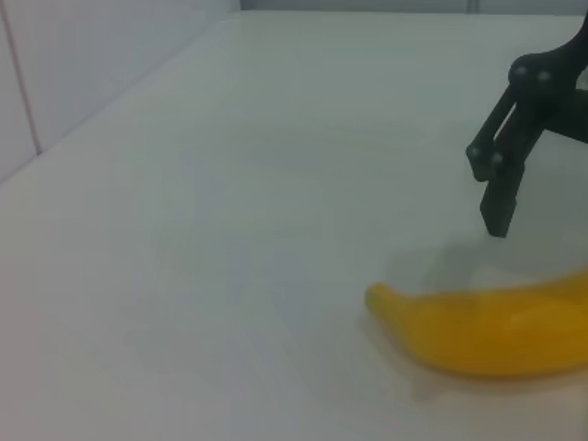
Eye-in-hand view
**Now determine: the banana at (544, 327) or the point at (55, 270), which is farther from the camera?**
The point at (55, 270)

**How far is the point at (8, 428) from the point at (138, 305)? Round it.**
4 inches

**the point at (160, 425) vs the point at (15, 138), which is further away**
The point at (15, 138)

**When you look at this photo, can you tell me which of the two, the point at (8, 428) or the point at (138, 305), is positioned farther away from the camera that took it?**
The point at (138, 305)

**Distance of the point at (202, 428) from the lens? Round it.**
15 inches

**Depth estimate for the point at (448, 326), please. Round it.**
15 inches

